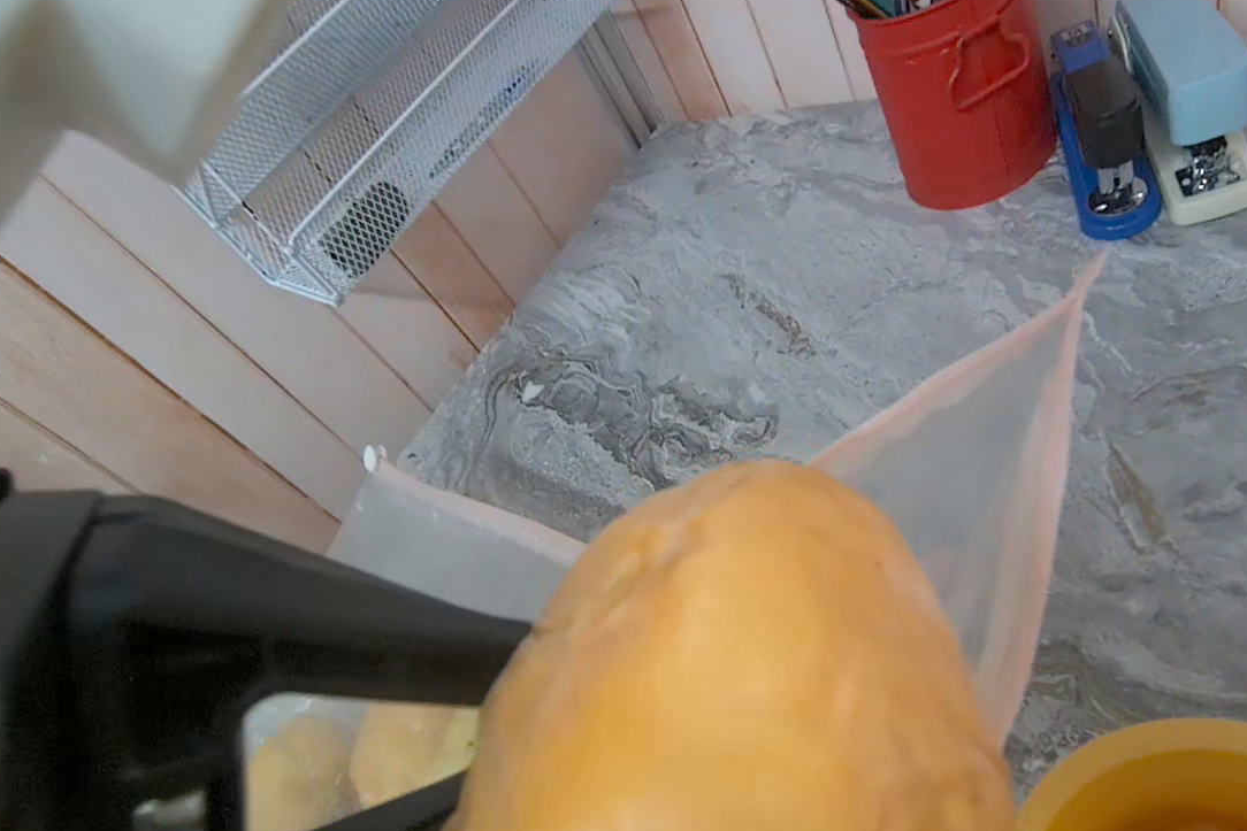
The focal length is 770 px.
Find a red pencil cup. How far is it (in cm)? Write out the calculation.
Position in the image: (958, 64)
Endpoints: (947, 0), (1006, 194)
Apparent size = √((1006 - 947)² + (194 - 0)²) = 203 px
Actual size ≈ 10.6 cm
Distance = focal length · actual size / apparent size = 770 · 10.6 / 203 = 40.2 cm
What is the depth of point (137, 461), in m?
0.556
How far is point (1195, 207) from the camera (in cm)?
37.1
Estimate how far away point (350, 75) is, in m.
0.538
